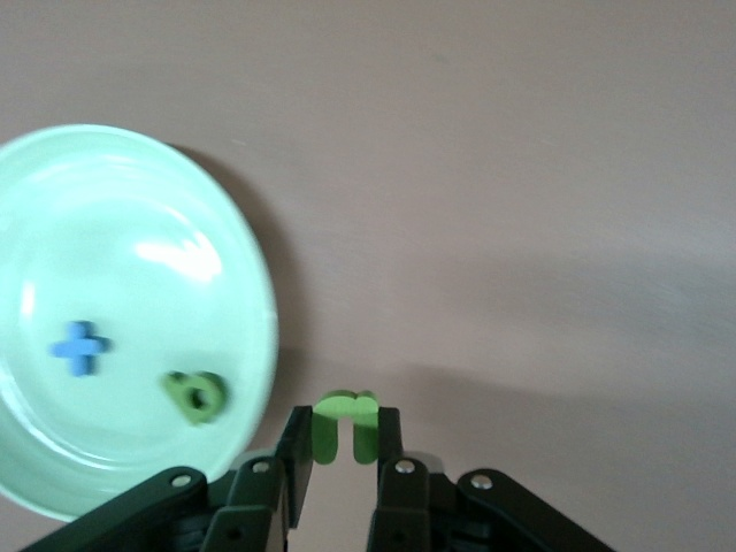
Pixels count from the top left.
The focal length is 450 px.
Operator: How far does point (252, 206) lie from the point of view of this shot? Tell me briefly.
Robot: Point (252, 206) has a depth from the camera of 0.231 m.
Operator: For point (128, 61) and point (669, 186), which is farther from the camera? Tell me briefly.
Robot: Seen from the camera, of point (128, 61) and point (669, 186) the further one is point (128, 61).
Operator: Checking: how far is point (565, 330) from my camera right now? Tell me briefly.
Robot: Along the camera's viewing axis, point (565, 330) is 0.211 m out.
Operator: the depth at point (323, 286)? Tell me briefly.
Robot: From the lens, point (323, 286) is about 0.227 m away.
Operator: Point (46, 90) — depth? Tell me briefly.
Robot: The camera is separated from point (46, 90) by 0.247 m.
